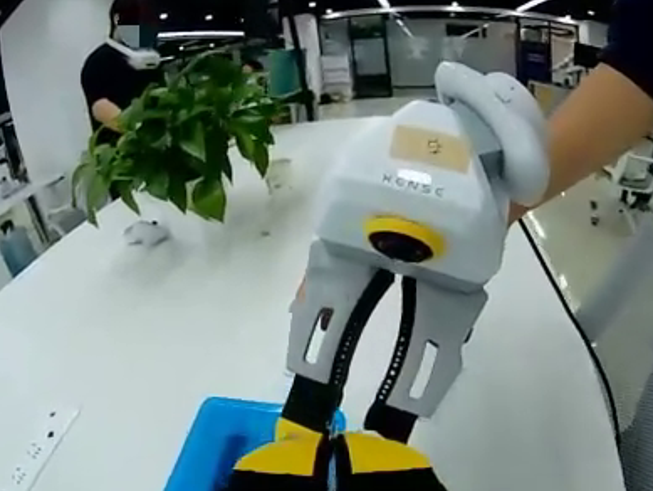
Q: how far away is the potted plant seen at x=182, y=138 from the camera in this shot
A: 47.9 centimetres.
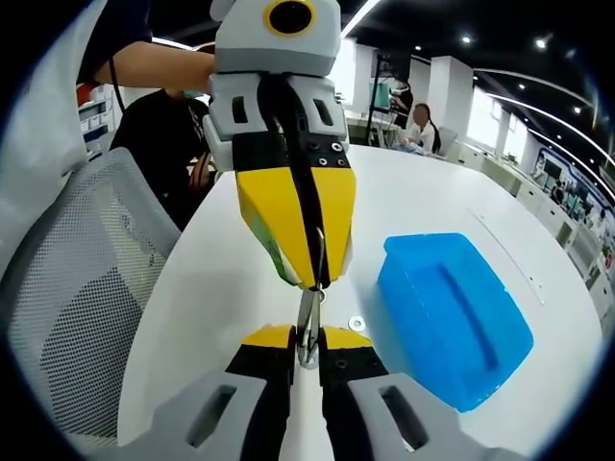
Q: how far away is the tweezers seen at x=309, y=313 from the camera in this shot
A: 8.9 centimetres.
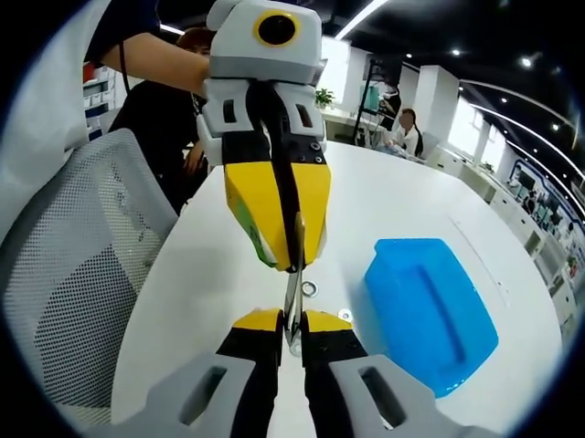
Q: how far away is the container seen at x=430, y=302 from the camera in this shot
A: 18.4 centimetres.
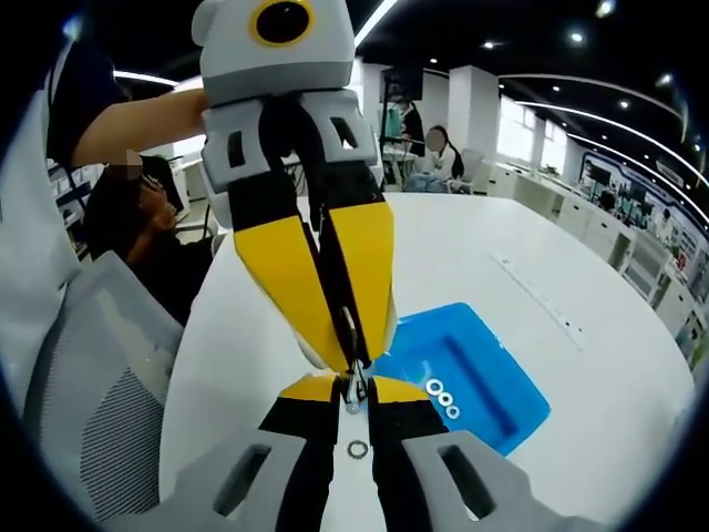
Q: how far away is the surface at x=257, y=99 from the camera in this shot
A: 8.7 centimetres.
